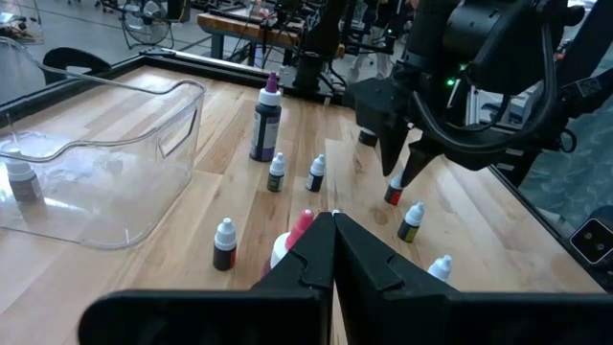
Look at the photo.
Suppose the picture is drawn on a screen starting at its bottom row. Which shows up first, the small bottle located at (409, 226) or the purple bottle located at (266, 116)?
The small bottle
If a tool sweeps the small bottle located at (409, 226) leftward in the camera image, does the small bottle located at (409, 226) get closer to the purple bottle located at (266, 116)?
Yes
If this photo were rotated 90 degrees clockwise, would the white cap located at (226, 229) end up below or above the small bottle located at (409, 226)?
Above
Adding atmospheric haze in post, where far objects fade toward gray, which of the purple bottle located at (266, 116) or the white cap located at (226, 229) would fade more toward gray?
The purple bottle
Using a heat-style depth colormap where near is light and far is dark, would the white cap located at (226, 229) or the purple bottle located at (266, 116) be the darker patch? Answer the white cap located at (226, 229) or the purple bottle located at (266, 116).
The purple bottle
